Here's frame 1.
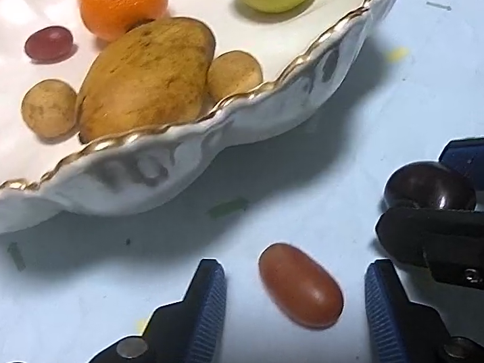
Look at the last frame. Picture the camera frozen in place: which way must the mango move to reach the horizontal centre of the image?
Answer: right
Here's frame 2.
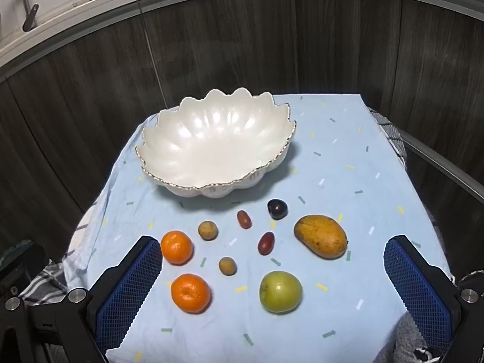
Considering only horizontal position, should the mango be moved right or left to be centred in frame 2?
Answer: left
